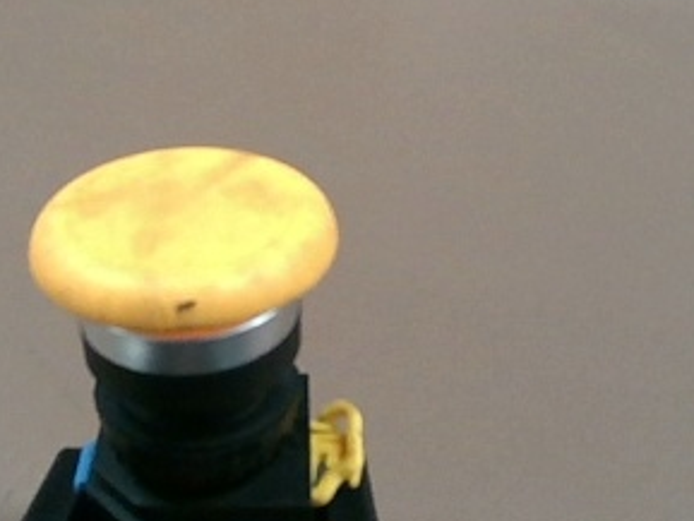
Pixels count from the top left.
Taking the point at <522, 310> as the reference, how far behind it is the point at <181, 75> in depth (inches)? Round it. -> roughly 4 inches
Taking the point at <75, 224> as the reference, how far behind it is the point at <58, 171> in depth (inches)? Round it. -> roughly 6 inches
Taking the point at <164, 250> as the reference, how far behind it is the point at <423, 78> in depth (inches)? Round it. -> roughly 9 inches
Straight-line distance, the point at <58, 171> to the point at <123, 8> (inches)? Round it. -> roughly 5 inches
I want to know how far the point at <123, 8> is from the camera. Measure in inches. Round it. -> roughly 15 inches
